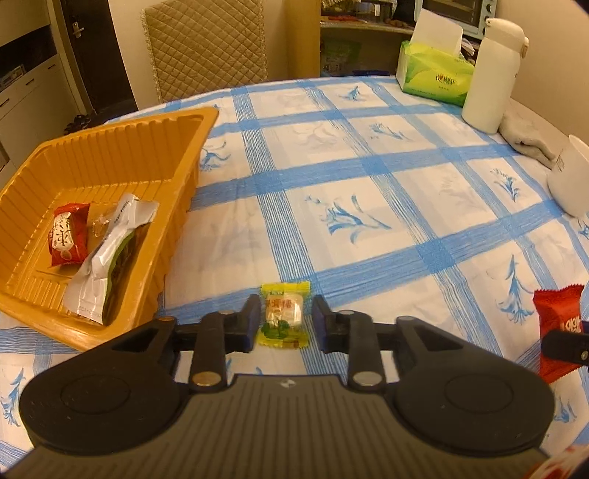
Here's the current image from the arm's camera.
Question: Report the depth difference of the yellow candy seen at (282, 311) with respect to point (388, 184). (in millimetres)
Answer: -104mm

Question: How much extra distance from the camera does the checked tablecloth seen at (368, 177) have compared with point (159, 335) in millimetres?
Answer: 175mm

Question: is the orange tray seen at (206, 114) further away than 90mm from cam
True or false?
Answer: True

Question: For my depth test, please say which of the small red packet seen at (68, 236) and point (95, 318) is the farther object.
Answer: The small red packet seen at (68, 236)

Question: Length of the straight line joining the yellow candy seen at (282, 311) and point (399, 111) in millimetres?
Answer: 337mm

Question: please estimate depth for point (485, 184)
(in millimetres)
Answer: 248mm

